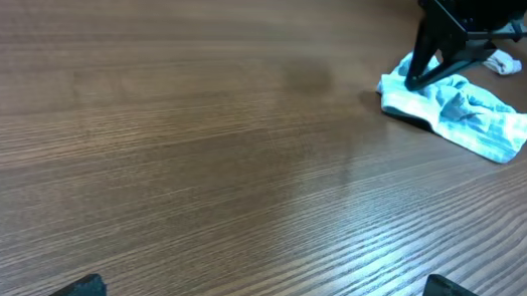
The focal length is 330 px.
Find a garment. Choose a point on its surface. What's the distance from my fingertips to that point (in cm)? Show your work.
Where the fingertips would meet: at (263, 290), depth ~ 9.5 cm
Garment: at (469, 117), depth ~ 40.2 cm
Forward = object depth - fingertip depth = 40.2 - 9.5 = 30.7 cm
Right of the fingertips ~ 25.2 cm
Down from the fingertips ~ -10.6 cm
Distance = sqrt(forward**2 + right**2 + down**2) = sqrt(30.7**2 + 25.2**2 + (-10.6)**2) = 41.1 cm
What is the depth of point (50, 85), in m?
0.265
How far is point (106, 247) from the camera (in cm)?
19.5
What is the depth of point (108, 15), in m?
0.354
